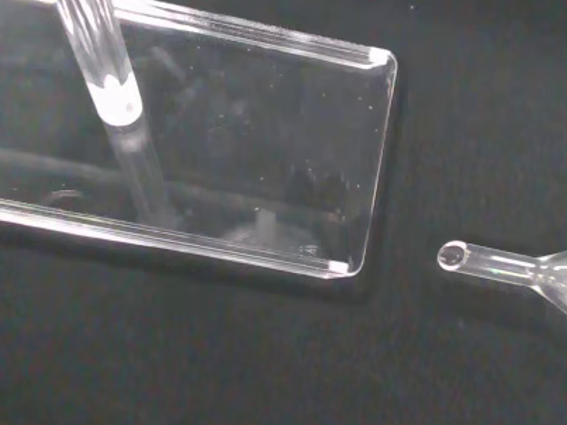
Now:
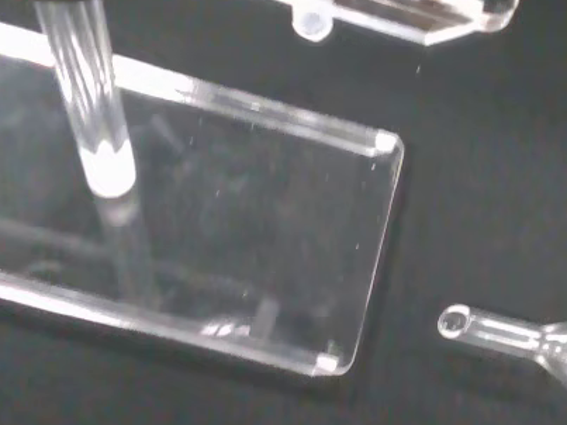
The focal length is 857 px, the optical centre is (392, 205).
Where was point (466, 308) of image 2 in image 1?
[463, 243]
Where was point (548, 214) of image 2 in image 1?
[542, 147]
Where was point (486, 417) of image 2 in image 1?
[485, 345]
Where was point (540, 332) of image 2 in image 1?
[536, 263]
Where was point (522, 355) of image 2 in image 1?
[519, 283]
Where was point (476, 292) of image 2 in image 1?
[473, 226]
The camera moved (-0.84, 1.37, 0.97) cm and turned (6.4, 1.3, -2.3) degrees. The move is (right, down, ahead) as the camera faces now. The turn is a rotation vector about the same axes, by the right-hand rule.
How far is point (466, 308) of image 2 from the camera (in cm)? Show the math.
Same point in image 1: (463, 243)
Lens distortion: small
With the camera's turn undone = (463, 243) rotated by (-6.4, -1.3, 2.3) degrees = (441, 342)
Parallax in y = 342 - 308 = 34 px
Pixels from centre = 342 - 205 = 137 px
Depth = (focal length * move down - pixels from centre * move ahead) / parallax = (857 * 1.37 - 137 * 0.97) / 34 = (1174.09 - 132.89) / 34 = 1041.2 / 34 = 30.6 cm
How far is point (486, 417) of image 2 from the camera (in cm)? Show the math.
Same point in image 1: (485, 345)
Lens distortion: small
With the camera's turn undone = (485, 345) rotated by (-6.4, -1.3, 2.3) degrees = (460, 448)
Parallax in y = 448 - 417 = 31 px
Pixels from centre = 448 - 205 = 243 px
Depth = (focal length * move down - pixels from centre * move ahead) / parallax = (857 * 1.37 - 243 * 0.97) / 31 = (1174.09 - 235.71) / 31 = 938.38 / 31 = 30.3 cm
